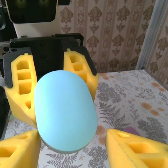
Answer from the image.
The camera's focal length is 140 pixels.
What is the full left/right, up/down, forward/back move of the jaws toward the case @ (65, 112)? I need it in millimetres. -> 5 millimeters to the left, 19 millimeters up, 1 millimeter forward
